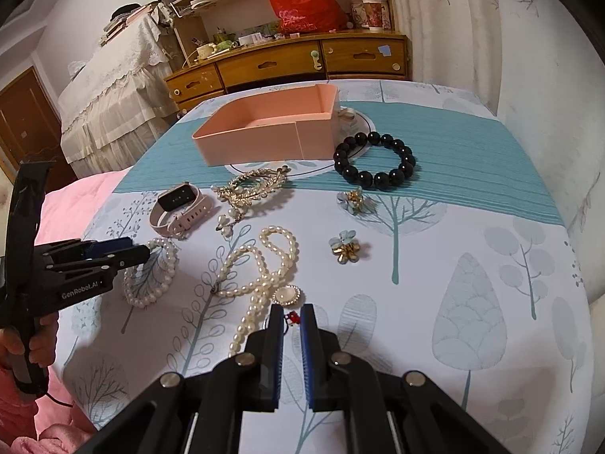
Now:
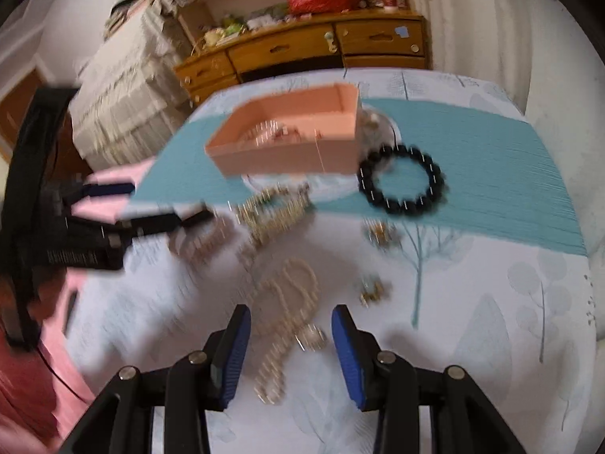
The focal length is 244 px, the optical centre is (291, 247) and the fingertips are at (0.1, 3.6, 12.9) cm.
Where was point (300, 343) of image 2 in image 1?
[276, 302]
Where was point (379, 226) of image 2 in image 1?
[355, 195]
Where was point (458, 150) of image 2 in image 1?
[430, 139]
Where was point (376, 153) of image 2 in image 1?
[351, 138]
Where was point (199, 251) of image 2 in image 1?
[179, 224]
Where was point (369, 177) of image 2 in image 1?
[345, 158]
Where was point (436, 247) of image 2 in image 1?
[411, 212]
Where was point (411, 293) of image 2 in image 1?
[388, 251]
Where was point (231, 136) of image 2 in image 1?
[217, 129]
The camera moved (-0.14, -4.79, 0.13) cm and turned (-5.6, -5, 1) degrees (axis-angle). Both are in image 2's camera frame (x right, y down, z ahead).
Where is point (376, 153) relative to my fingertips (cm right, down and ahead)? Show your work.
In image 1: (351, 138)
Lens distortion: large, but it mostly cancels out here
With the camera's turn undone = (351, 138) rotated by (5.6, 5, -1) degrees = (376, 103)
Parallax in y = 103 − 153 = -50 px
Pixels from centre = 103 − 247 = -144 px
Depth = (focal length × move down − pixels from centre × move ahead) / parallax = (244 × (-4.79) − (-144) × 0.13) / (-50) = (-1168.76 − (-18.72)) / (-50) = -1150.04 / (-50) = 23.0 cm
Right of the camera ≈ 8.9 cm
Down from the camera ≈ -9.8 cm
From the fingertips = (right, down, depth) − fingertips = (8.9, -9.8, 23.0) − (0.1, 3.6, 12.9) = (8.8, -13.4, 10.1) cm
Between the fingers? no
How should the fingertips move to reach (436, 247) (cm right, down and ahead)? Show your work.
In image 1: (411, 212)
Lens distortion: large, but it mostly cancels out here
With the camera's turn undone = (411, 212) rotated by (5.6, 5, -1) degrees = (441, 182)
Parallax in y = 182 − 247 = -65 px
Pixels from centre = 182 − 247 = -65 px
Depth = (focal length × move down − pixels from centre × move ahead) / parallax = (244 × (-4.79) − (-65) × 0.13) / (-65) = (-1168.76 − (-8.45)) / (-65) = -1160.31 / (-65) = 17.9 cm
Right of the camera ≈ 12.3 cm
Down from the camera ≈ 0.0 cm
From the fingertips = (right, down, depth) − fingertips = (12.3, 0.0, 17.9) − (0.1, 3.6, 12.9) = (12.2, -3.6, 5.0) cm
Between the fingers? no
